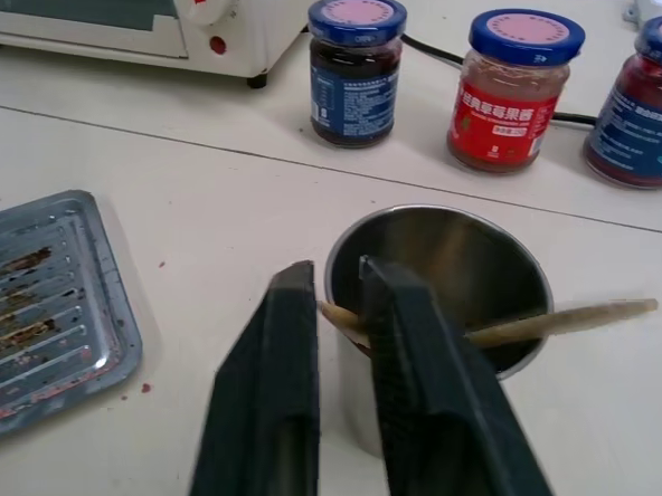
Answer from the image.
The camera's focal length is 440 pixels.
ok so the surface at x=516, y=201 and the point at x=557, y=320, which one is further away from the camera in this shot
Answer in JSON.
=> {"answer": "surface at x=516, y=201"}
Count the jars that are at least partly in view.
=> There are three jars in view.
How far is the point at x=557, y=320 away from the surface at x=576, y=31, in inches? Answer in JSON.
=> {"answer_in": 8.6}
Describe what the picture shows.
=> A dark gripper holds a wooden stick over a metal cup on a white surface, with jars, a grimy metal tray and part of a white appliance nearby.
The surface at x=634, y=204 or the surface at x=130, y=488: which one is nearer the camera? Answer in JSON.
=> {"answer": "surface at x=130, y=488"}
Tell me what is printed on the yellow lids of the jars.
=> The lids are blue and pink, not yellow.
